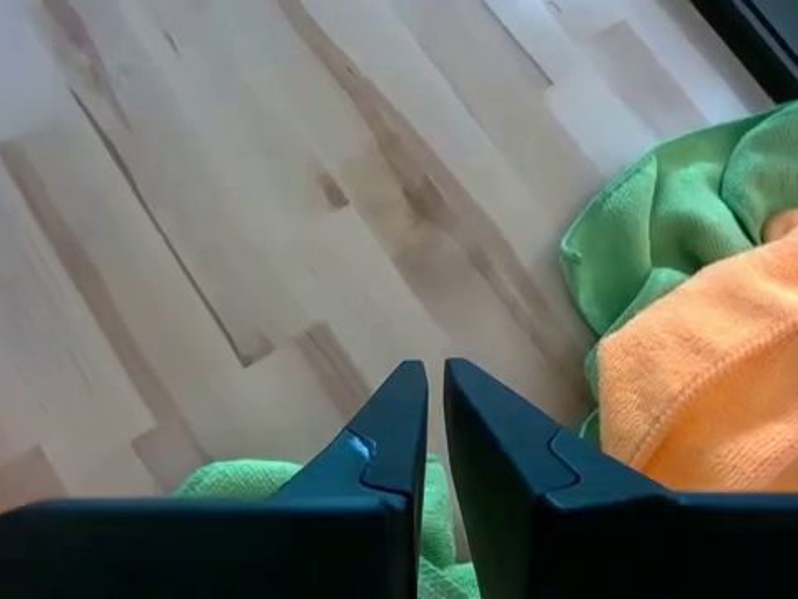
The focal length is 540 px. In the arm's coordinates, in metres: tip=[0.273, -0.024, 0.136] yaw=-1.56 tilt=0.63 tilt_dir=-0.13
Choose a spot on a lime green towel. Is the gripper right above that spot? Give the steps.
Lime green towel: at (680, 213)
Spot straight below the gripper: (383, 418)
Offset right in the picture ≈ 0.155 m
Offset up in the picture ≈ 0.106 m
Picture right, in the arm's axes = (cos(yaw), sin(yaw)) = (cos(-1.56), sin(-1.56)) = (0.011, -1.000)
Picture up, in the arm's axes = (-sin(yaw), cos(yaw)) = (1.000, 0.011)
Move = offset right × picture right + offset up × picture up = 0.155 × (0.011, -1.000) + 0.106 × (1.000, 0.011) = (0.108, -0.154) m
Goal = tip + move = (0.273, -0.024) + (0.108, -0.154) = (0.381, -0.178) m
Length of the move = √(0.108² + (-0.154)²) = 0.188 m
Lined up (within 0.02 m)? 0.188 ≥ 0.02, so no
